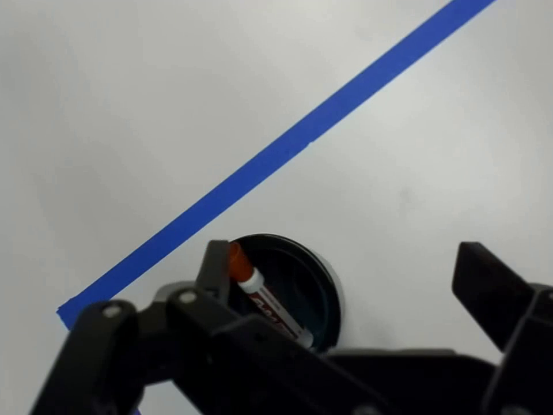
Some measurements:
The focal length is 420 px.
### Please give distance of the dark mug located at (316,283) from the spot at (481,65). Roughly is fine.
The real-world distance between the dark mug located at (316,283) and the spot at (481,65) is approximately 230 millimetres.

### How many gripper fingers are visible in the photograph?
Two gripper fingers

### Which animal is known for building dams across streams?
The beaver is known for building dams across streams.

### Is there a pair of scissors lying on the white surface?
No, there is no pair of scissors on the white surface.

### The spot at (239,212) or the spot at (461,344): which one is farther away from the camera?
Given the spot at (239,212) and the spot at (461,344), the farther one from the lens is the spot at (239,212).

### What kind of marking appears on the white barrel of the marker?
The white barrel bears dark reddish printed lettering.

